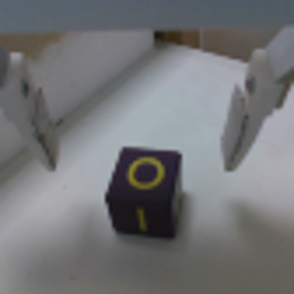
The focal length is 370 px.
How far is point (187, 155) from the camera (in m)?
0.233
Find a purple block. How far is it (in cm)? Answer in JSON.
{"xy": [145, 197], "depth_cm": 17.1}
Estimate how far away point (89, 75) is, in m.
0.272
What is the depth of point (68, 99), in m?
0.263
